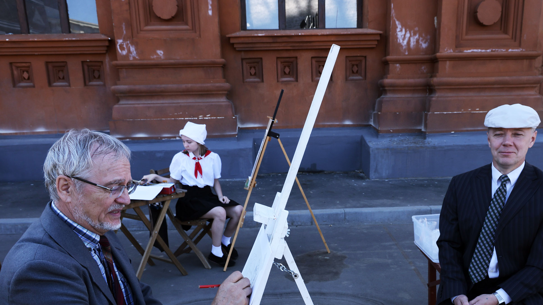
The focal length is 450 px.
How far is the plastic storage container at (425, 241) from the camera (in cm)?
321.5
